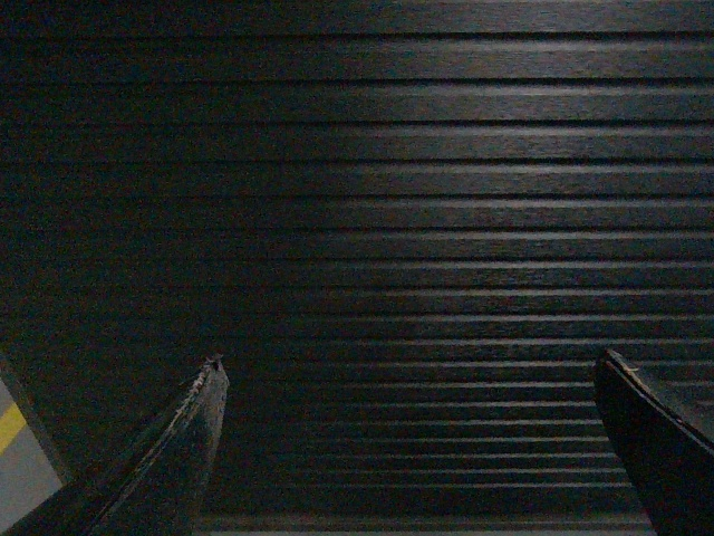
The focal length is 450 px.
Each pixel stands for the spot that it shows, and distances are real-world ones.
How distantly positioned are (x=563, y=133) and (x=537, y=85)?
1.30 inches

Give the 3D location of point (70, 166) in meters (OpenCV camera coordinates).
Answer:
(-0.181, -0.068, 0.273)

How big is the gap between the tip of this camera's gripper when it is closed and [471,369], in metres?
0.271

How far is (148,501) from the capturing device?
0.071 metres

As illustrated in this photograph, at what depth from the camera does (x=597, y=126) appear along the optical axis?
0.262 metres

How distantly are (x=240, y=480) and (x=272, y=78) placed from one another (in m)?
0.332

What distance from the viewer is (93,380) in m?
0.348

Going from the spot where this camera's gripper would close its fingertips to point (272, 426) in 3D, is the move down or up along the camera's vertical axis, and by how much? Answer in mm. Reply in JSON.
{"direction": "down", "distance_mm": 95}

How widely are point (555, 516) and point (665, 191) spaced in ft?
1.117

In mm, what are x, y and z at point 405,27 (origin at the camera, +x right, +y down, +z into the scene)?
(20, -132, 235)

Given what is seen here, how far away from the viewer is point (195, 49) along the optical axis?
242 mm

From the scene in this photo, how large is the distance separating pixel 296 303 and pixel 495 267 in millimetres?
143

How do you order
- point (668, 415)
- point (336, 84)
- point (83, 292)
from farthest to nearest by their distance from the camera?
point (83, 292) → point (336, 84) → point (668, 415)

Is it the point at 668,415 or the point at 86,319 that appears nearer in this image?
the point at 668,415

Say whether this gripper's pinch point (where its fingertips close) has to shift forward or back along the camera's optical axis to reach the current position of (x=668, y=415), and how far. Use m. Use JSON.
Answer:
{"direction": "back", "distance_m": 0.024}

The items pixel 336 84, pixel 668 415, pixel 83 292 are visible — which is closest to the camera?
pixel 668 415

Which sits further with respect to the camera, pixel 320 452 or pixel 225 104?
pixel 320 452

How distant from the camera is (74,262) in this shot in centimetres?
30.6

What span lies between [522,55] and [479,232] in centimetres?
10.7

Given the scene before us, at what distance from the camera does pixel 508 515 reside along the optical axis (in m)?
0.448

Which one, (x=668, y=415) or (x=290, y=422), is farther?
(x=290, y=422)

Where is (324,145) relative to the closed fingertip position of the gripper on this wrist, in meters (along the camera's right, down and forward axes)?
(-0.035, -0.101, 0.166)

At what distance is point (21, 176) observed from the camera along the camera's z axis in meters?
0.274

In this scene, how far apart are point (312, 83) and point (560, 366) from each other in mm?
272

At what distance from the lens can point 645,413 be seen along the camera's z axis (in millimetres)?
81

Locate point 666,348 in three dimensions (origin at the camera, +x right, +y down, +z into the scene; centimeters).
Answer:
(21.4, 5.1, 32.0)

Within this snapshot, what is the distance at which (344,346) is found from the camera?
346 mm
